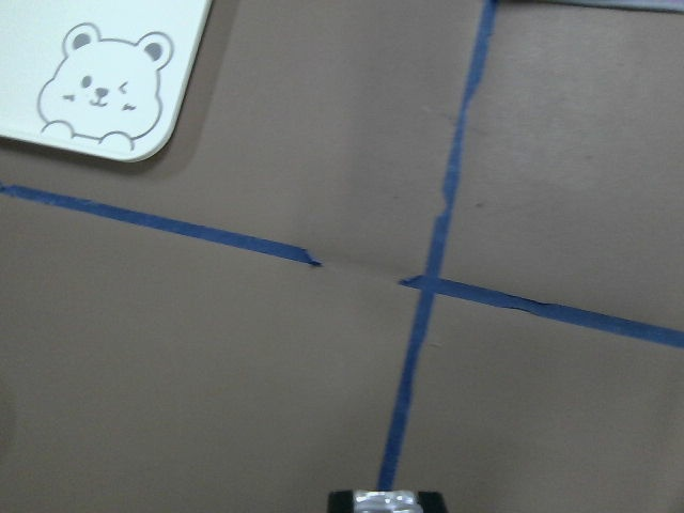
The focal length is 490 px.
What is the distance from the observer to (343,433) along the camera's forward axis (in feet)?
1.037

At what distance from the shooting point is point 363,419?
315mm

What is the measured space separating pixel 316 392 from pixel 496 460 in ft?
0.385

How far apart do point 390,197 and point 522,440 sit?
0.173 meters

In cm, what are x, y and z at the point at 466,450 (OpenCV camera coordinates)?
(7.5, 11.9, 30.1)

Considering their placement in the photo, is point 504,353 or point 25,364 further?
point 25,364

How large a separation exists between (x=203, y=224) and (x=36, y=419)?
0.186 meters

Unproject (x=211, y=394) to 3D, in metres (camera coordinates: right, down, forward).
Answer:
(-0.090, 0.095, 0.336)

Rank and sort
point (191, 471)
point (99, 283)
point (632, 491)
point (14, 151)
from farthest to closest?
1. point (14, 151)
2. point (99, 283)
3. point (191, 471)
4. point (632, 491)

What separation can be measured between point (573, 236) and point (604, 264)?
0.081 ft

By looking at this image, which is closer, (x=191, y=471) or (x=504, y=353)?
(x=504, y=353)

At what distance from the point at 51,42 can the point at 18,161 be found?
4.10 inches

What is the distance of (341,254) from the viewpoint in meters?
0.335

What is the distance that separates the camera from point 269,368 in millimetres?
331

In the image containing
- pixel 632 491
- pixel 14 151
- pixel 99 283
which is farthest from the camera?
pixel 14 151

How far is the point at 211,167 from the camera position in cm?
36.3

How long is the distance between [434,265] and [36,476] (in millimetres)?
317

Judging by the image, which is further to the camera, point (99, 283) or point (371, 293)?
point (99, 283)

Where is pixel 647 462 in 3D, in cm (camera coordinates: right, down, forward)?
(17.5, 11.9, 28.3)

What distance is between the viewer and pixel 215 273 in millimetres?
349

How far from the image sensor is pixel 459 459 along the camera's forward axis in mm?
301

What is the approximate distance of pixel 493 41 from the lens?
0.338m

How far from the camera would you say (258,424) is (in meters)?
0.327
